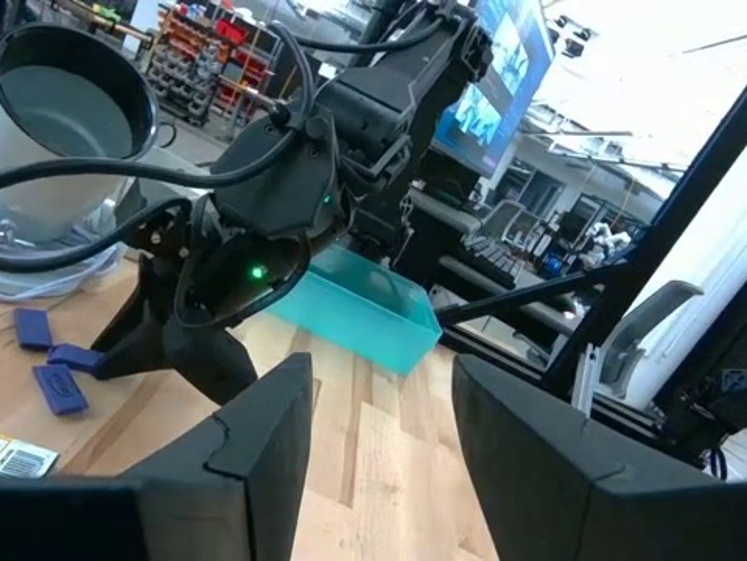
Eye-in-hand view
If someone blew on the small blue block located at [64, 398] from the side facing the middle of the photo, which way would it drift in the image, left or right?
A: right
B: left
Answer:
B
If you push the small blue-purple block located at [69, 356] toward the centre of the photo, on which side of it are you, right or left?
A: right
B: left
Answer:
B
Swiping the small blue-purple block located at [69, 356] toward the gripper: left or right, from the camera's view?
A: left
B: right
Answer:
B
